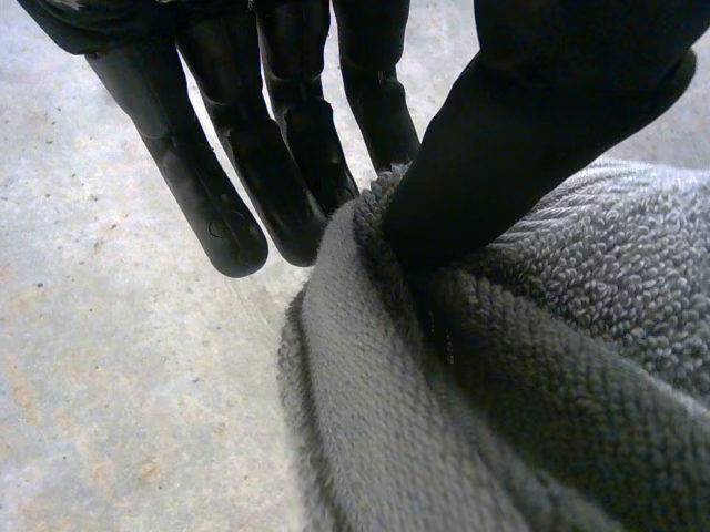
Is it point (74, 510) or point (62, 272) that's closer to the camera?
Point (74, 510).

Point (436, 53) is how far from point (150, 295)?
About 0.803m.

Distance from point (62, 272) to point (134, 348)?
About 0.170m.

